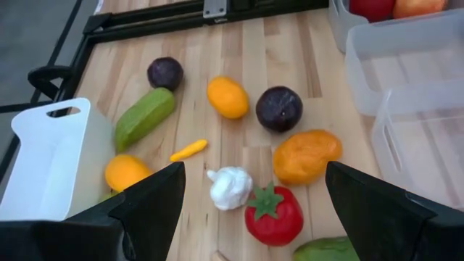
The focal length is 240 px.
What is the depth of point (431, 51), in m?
0.38
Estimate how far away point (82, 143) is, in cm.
32.6
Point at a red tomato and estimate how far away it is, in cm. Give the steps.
Position in the image: (274, 214)
Opposite edges: (263, 243), (286, 189)
Size in the image = sqrt((286 - 263)^2 + (243 - 189)^2) = 59 px
Actual size ≈ 6.5 cm
Distance = focal length * actual size / size in the image = 240 * 6.5 / 59 = 26.4 cm
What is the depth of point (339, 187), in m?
0.10
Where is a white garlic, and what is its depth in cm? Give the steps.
Position in the image: (230, 187)
Opposite edges: (209, 191), (253, 185)
Size in the image = sqrt((253 - 209)^2 + (191 - 185)^2) = 44 px
Actual size ≈ 5.8 cm
Distance = focal length * actual size / size in the image = 240 * 5.8 / 44 = 31.6 cm
